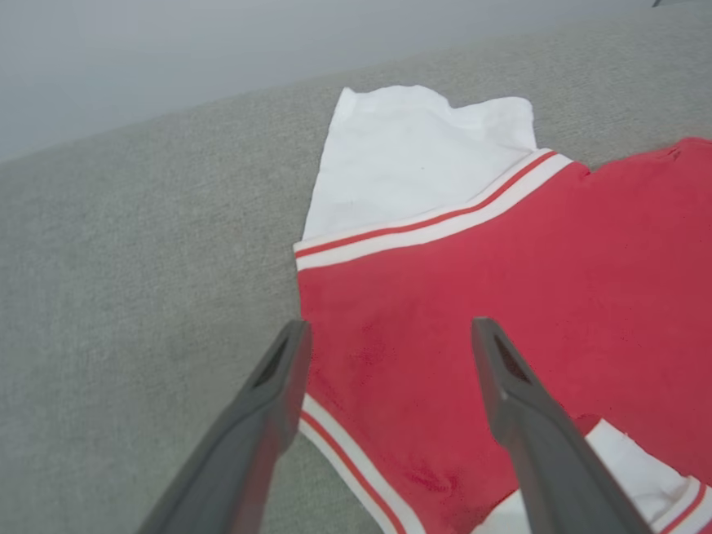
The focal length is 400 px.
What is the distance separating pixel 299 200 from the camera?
258 millimetres

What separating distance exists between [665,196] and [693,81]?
125 mm

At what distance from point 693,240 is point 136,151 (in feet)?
1.202

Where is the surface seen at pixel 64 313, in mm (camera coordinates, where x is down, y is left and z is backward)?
(27, 168, -247)

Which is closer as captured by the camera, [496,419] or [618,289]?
[496,419]

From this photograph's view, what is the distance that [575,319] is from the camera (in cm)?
20.9

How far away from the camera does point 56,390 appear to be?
0.229m

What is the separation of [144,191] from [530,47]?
0.300 m

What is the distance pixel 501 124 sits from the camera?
0.269m

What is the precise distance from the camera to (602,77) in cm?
28.6

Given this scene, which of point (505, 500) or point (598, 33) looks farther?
point (598, 33)

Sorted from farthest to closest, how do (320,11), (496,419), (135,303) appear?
(320,11), (135,303), (496,419)

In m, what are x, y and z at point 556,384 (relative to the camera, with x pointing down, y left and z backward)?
(0.061, -0.102, -0.198)

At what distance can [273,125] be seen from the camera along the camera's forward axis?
11.31 inches

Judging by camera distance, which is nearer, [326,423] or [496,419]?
[496,419]

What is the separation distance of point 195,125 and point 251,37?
0.165 m

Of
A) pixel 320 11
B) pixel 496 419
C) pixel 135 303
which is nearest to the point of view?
pixel 496 419

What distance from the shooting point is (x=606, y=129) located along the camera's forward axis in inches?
10.40

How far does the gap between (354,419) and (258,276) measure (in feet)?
0.317

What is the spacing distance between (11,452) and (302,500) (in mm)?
157

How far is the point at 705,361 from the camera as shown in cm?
19.7

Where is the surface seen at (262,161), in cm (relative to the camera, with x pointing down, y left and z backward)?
(-6.9, 6.2, -27.4)

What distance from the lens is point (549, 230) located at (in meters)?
0.233
